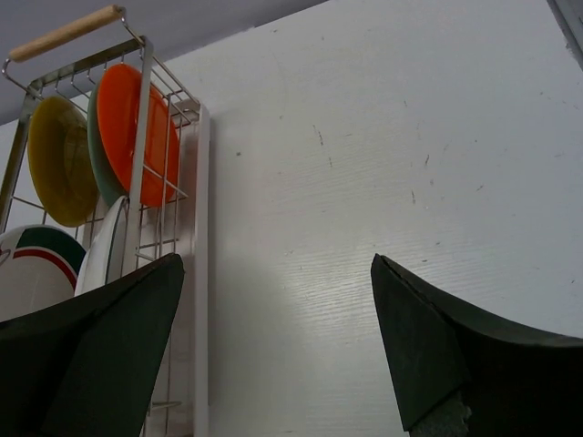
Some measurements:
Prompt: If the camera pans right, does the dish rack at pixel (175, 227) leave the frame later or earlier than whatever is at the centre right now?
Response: earlier

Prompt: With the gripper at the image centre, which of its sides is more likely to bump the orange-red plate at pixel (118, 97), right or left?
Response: left

